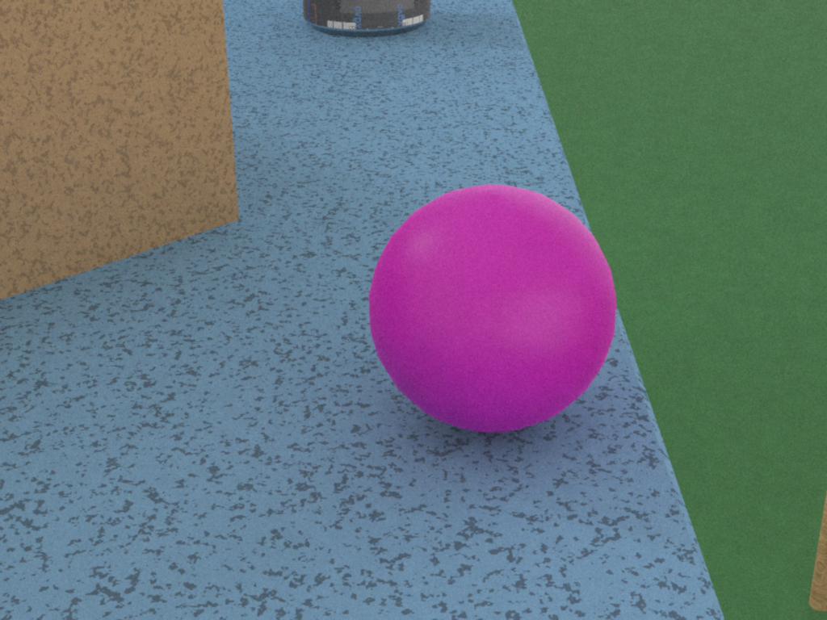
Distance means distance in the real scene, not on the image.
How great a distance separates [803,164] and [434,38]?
270.6cm

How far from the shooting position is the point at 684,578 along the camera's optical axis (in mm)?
248

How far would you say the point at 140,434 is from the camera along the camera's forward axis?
298 mm

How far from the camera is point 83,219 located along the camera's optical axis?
1.234 feet

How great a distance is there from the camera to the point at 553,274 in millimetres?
267

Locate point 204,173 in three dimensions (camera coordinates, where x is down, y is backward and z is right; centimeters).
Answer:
(-4.3, -40.3, -6.6)

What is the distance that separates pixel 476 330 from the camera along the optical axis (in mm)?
264

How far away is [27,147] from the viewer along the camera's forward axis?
356mm

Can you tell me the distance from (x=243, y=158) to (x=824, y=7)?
4.63 m

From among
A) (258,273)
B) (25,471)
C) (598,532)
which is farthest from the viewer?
(258,273)

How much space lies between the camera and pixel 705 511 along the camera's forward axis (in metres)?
1.83

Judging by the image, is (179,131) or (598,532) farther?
(179,131)

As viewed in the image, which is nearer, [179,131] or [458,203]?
[458,203]

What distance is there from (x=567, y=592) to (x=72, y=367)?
0.15 metres

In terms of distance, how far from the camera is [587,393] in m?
0.31

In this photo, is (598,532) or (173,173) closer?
(598,532)

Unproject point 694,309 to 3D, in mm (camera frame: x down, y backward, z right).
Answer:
(-1, -2422, 538)

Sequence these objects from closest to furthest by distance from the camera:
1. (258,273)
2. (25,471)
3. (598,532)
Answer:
(598,532), (25,471), (258,273)

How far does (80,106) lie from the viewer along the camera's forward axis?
0.36m

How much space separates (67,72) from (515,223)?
0.15 metres

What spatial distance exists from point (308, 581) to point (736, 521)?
1.65 metres

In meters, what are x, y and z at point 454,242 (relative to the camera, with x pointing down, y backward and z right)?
(-0.014, -0.269, 0.009)

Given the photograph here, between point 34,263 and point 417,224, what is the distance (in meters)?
0.14
